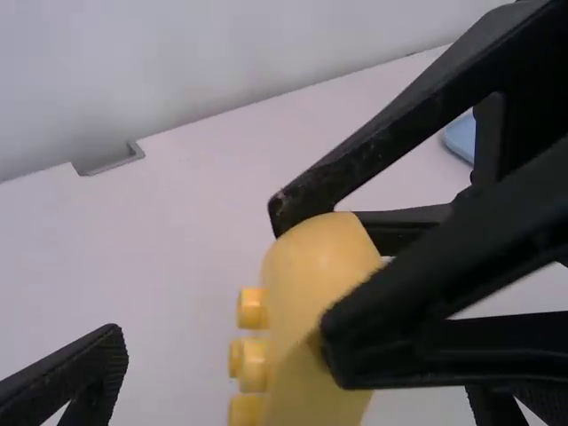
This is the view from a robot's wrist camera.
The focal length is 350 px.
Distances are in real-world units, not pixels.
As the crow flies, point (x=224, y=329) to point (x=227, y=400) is 0.048 m.
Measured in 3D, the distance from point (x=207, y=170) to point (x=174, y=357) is 0.193 m.
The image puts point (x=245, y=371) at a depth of 0.060 m.
